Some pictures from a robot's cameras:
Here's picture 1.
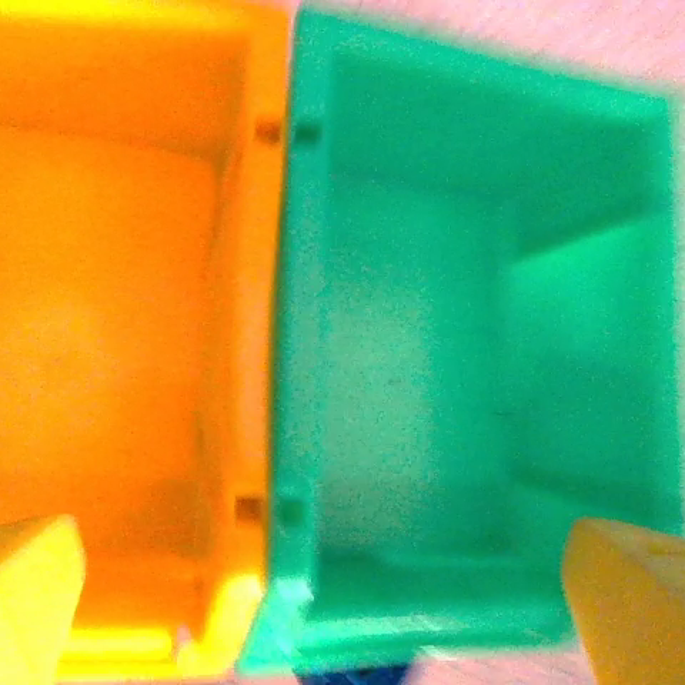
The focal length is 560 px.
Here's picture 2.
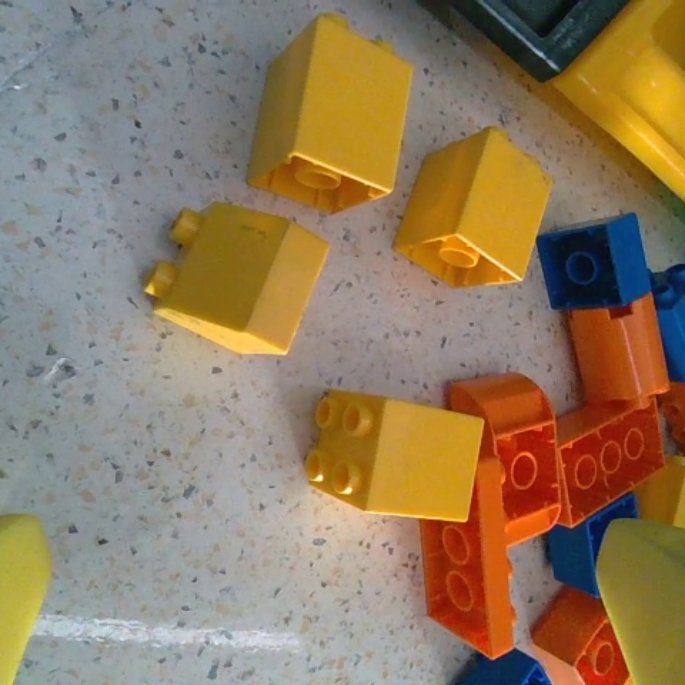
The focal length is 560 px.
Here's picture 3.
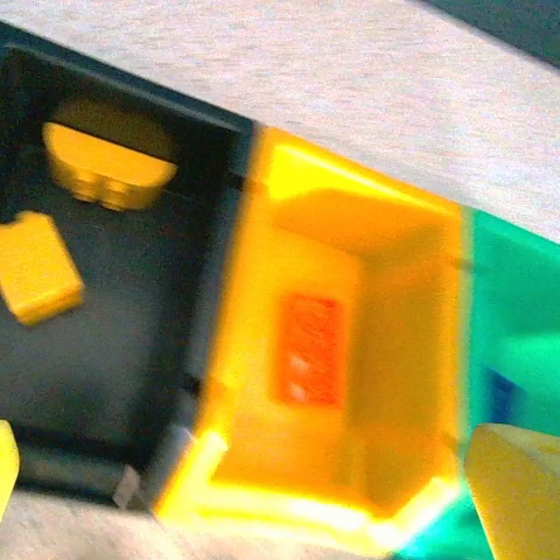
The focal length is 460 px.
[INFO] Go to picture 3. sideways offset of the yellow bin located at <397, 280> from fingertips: Right by 91 millimeters
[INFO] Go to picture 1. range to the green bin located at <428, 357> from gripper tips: 136 millimeters
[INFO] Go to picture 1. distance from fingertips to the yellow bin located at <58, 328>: 132 millimeters
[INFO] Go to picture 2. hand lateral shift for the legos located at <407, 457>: Right by 24 millimeters
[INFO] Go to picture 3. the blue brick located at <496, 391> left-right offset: Right by 163 millimeters
